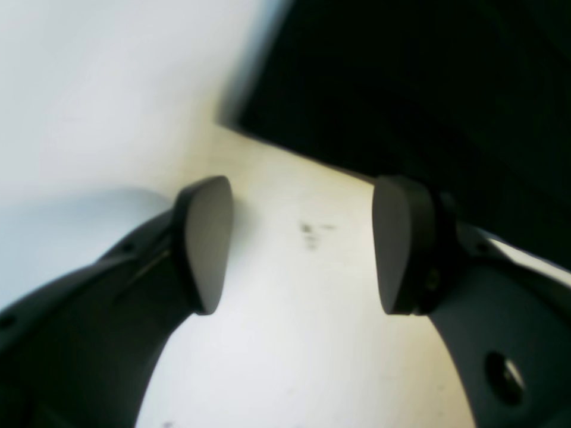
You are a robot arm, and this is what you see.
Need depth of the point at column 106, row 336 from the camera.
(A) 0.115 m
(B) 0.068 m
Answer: B
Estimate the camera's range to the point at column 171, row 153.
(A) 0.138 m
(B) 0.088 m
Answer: A
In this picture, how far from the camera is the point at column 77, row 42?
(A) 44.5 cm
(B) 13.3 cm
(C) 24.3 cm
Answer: B
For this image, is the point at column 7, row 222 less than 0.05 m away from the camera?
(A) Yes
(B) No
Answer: B
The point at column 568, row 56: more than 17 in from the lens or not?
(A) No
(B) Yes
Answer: A
